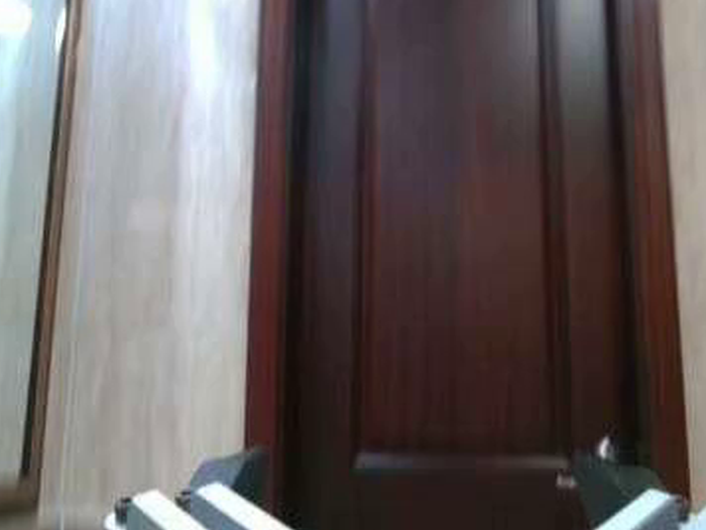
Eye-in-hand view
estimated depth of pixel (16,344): 51.9 in
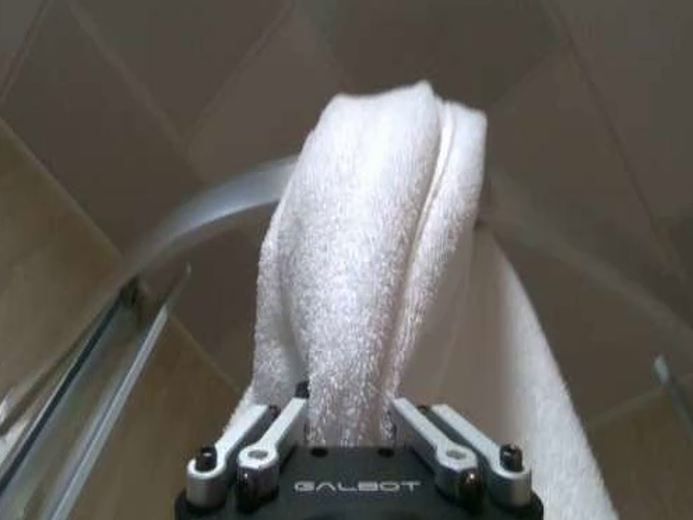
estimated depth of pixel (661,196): 30.5 in
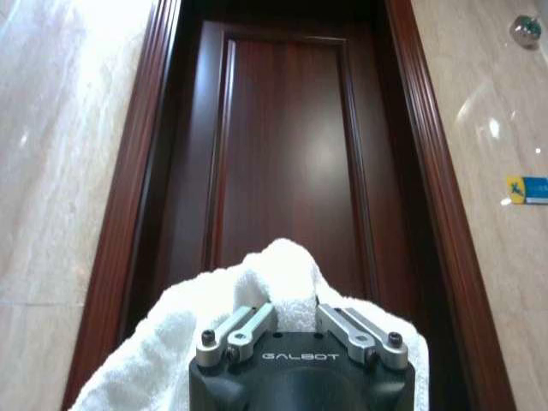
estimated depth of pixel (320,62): 36.8 in
